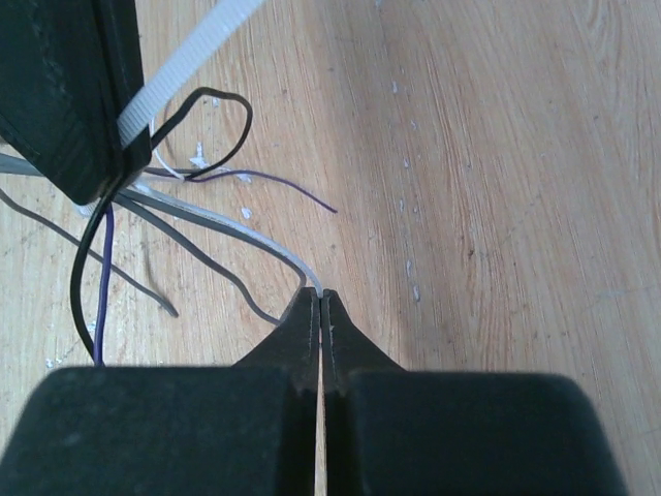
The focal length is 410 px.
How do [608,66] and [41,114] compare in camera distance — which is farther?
[608,66]

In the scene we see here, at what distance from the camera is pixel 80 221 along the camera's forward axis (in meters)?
0.238

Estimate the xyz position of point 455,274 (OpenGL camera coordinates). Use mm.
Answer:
(72, -14, -239)

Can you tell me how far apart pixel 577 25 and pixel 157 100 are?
30.8 centimetres

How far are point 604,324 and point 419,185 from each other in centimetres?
13.6

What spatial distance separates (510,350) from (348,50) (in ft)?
0.698

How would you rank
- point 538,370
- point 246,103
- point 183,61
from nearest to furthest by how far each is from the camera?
point 183,61 → point 538,370 → point 246,103

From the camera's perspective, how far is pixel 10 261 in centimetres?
23.2

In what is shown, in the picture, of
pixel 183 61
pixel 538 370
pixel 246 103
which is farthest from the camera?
pixel 246 103

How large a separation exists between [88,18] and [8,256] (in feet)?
0.734

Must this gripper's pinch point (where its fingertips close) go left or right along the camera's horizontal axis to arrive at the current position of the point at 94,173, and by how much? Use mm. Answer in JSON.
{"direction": "left", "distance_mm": 41}

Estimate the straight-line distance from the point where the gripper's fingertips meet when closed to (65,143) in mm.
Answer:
94

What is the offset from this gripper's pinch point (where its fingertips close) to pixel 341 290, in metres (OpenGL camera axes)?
(0.010, -0.005, -0.086)

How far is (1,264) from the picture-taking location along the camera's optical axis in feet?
0.759

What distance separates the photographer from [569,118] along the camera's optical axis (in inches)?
10.25

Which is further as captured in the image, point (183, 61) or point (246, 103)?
point (246, 103)

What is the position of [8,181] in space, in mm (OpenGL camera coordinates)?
(-195, 42, -241)

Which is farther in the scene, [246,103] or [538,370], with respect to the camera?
[246,103]

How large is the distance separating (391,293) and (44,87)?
0.194 metres

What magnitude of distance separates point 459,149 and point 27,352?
27.8 centimetres

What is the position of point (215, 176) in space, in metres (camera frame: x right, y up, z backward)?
(-0.071, 0.045, -0.245)

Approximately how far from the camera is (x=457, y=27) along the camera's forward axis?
271 mm

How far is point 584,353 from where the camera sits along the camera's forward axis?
0.762ft

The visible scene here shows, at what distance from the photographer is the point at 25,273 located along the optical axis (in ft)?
0.758

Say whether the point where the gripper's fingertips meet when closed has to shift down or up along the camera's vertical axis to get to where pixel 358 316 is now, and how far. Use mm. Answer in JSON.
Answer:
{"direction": "down", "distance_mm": 20}

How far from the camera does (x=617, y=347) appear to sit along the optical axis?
234mm

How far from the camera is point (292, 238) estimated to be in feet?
0.787
